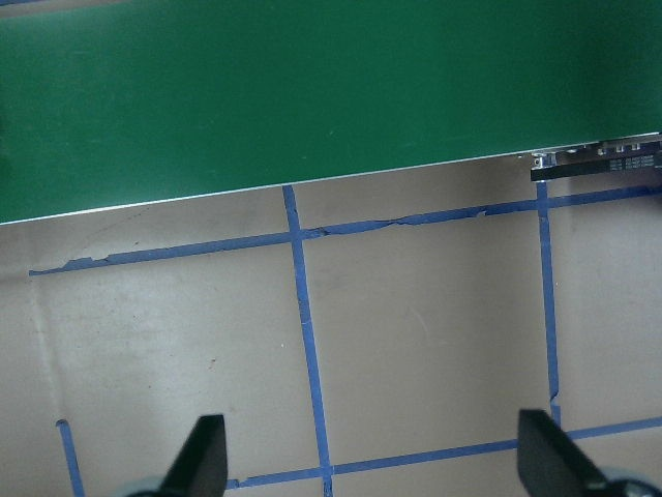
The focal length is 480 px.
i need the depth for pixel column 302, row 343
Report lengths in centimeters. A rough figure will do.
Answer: ~47 centimeters
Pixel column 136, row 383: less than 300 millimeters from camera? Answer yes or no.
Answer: no
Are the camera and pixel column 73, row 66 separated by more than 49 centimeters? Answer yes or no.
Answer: no
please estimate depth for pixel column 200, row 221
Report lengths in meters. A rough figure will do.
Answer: ~0.45 meters
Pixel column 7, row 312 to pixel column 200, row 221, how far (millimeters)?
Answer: ~203 millimeters
